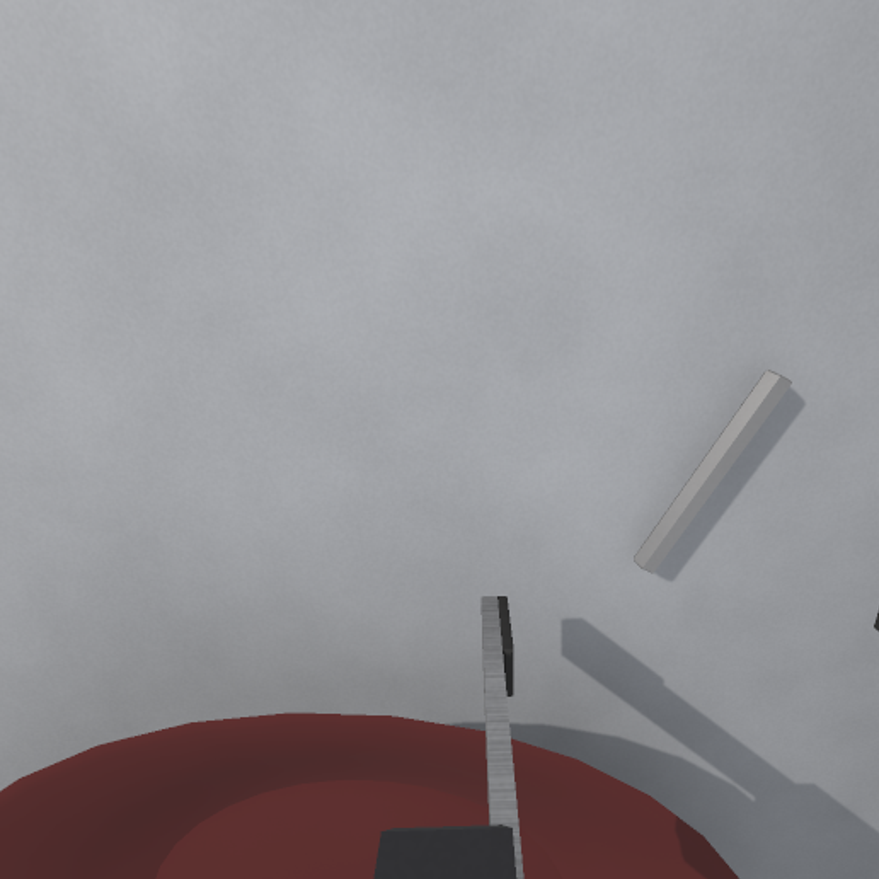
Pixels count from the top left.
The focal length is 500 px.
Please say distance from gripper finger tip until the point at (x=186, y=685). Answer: 4.5 inches
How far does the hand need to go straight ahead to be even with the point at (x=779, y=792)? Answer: 0.7 inches
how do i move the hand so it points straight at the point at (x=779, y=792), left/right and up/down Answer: 1.6 inches right / 2.8 inches down
